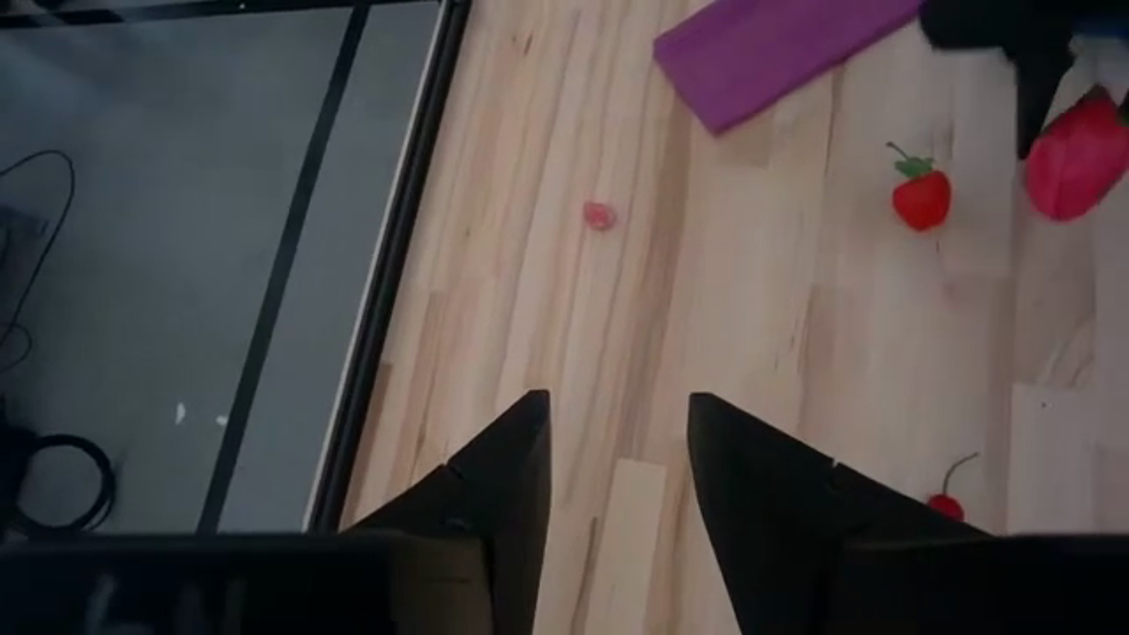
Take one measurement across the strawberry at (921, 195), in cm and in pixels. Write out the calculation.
Physical size ≈ 5.6 cm
Endpoints: (918, 156), (925, 230)
Apparent size = √((925 − 918)² + (230 − 156)²) = 74 px
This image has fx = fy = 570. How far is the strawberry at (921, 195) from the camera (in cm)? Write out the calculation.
Depth = focal length × physical size ÷ apparent size = 570 × 5.6 ÷ 74 = 43.1 cm
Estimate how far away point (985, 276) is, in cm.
42.6
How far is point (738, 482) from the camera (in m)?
0.083
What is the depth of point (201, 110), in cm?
201.8
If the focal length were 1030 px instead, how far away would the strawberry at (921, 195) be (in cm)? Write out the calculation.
Depth = focal length × physical size ÷ apparent size = 1030 × 5.6 ÷ 74 = 77.9 cm
